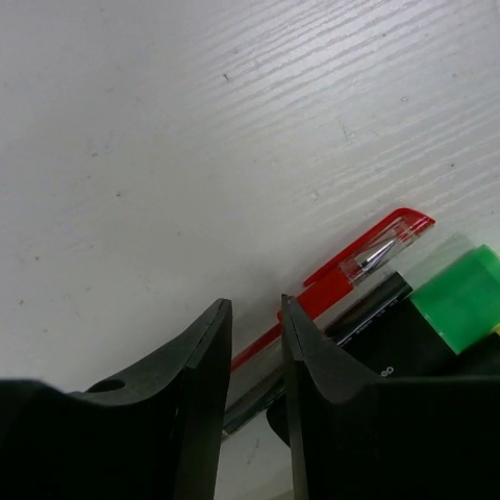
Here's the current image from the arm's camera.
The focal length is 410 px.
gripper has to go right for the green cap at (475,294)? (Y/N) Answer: Y
